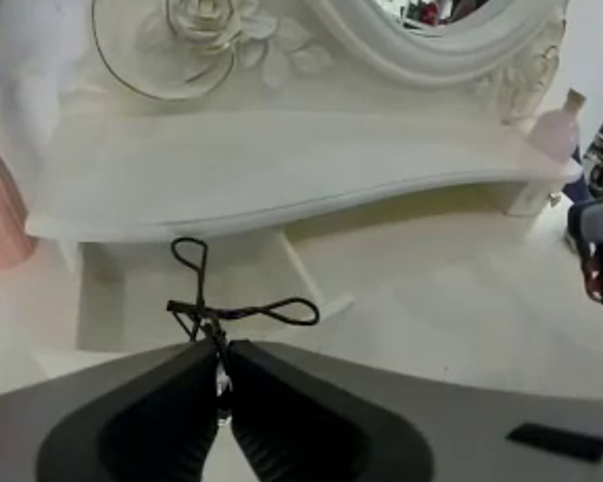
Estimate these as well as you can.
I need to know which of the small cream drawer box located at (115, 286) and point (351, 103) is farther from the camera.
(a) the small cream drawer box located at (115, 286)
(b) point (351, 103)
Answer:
(b)
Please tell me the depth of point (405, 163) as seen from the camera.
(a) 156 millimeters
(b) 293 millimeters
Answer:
(b)
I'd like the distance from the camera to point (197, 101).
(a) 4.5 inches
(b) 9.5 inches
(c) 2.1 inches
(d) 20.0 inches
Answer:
(b)
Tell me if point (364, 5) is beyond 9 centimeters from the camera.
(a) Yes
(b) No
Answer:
(a)
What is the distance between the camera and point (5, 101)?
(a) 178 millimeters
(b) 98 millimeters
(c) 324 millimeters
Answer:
(a)
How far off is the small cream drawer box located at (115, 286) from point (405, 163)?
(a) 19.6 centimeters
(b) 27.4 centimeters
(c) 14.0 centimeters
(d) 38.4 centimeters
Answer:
(b)
